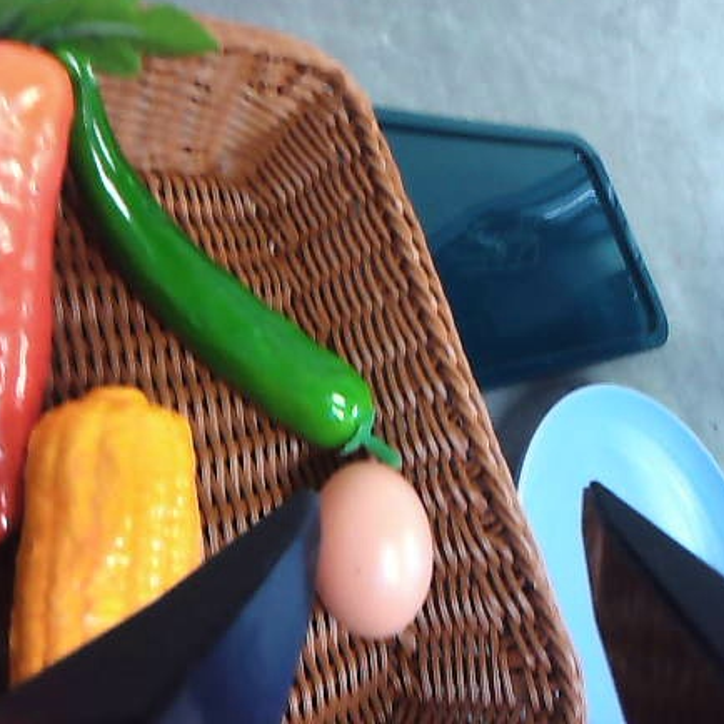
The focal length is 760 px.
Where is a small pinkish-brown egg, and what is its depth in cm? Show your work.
Pixel: (374, 551)
Edge pixels: (372, 639), (380, 464)
Apparent span = sqrt((380 - 372)^2 + (639 - 464)^2) = 175 px
Real span ≈ 5.8 cm
Depth = focal length * real span / apparent span = 760 * 5.8 / 175 = 25.2 cm
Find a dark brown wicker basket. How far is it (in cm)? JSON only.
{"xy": [457, 422], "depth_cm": 29.4}
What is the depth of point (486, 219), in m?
0.45
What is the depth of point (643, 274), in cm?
52.9
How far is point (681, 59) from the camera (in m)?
0.76
